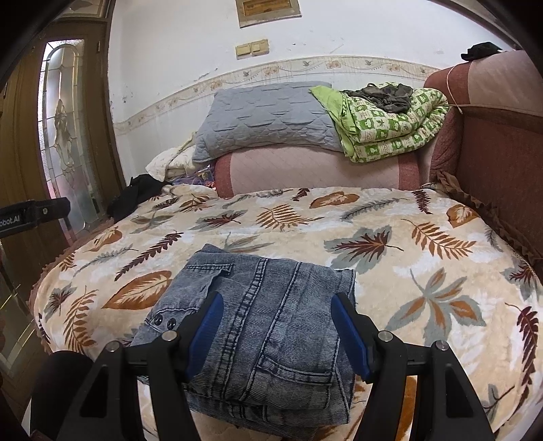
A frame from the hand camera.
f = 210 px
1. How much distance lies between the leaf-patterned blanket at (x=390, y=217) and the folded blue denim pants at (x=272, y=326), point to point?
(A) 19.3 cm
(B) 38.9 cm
B
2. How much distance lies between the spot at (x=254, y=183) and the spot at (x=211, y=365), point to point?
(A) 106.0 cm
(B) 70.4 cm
B
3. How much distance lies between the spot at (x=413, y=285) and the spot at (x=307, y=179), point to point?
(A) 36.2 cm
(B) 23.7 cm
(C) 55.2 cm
C
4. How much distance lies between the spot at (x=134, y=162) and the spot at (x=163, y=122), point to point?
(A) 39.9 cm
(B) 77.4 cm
A
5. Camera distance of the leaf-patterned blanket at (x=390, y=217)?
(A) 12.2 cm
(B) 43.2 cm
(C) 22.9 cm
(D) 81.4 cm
B
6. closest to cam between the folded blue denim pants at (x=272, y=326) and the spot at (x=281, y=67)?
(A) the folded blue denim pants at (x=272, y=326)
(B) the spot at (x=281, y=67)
A
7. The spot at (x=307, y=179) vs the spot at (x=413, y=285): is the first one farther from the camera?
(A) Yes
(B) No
A
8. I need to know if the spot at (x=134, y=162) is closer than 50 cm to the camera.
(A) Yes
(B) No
B
